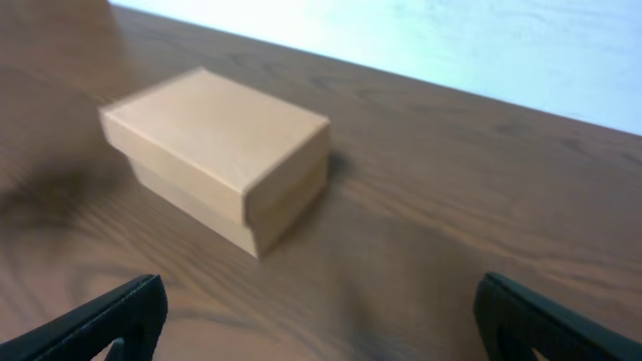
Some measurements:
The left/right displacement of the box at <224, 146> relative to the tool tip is 0.09 meters left.
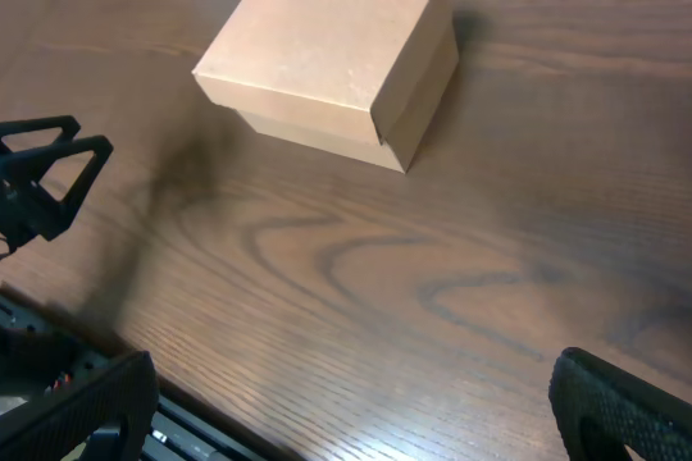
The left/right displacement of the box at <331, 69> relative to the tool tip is 0.02 meters left.
